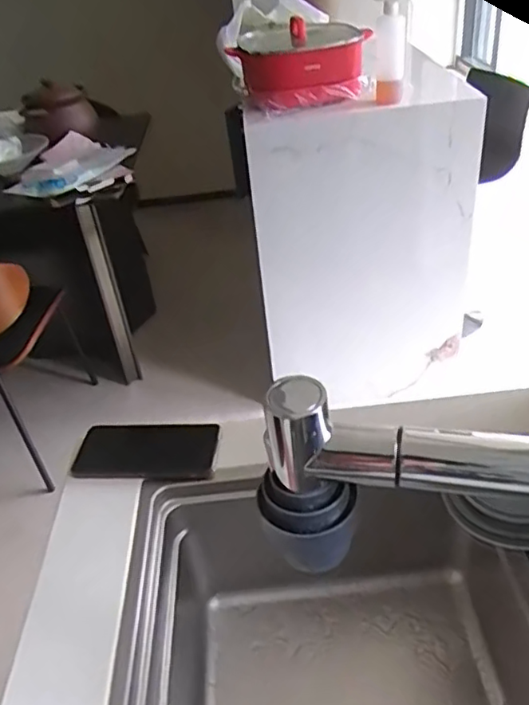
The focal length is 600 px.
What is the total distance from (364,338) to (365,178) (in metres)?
0.500

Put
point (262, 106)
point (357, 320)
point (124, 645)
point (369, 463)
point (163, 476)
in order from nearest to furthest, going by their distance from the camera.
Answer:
1. point (369, 463)
2. point (124, 645)
3. point (163, 476)
4. point (262, 106)
5. point (357, 320)

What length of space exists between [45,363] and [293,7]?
136.3cm

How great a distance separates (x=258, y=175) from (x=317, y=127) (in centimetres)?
18.3

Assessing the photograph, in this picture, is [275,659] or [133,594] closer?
[133,594]

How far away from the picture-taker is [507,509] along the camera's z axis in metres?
0.548

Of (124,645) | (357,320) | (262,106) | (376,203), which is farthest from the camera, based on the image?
(357,320)

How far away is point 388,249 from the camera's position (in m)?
1.720

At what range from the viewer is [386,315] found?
1832 millimetres

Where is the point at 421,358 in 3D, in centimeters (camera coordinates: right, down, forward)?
(49.3, 2.0, 189.6)

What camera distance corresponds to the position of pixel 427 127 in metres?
1.492

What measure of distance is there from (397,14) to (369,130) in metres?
0.258

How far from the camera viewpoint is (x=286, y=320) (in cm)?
177.9

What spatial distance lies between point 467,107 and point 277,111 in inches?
18.22

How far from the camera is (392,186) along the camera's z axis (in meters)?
1.607

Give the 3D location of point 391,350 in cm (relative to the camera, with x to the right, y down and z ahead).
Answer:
(39.5, -0.5, 187.7)

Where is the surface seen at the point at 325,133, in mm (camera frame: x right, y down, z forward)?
(151, -540, 1469)

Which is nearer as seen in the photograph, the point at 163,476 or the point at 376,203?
the point at 163,476

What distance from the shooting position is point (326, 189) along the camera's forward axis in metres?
1.571

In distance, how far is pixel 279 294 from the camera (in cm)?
173.1

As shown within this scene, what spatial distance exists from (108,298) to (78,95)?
25.69 inches

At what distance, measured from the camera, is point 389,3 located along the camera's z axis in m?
1.346
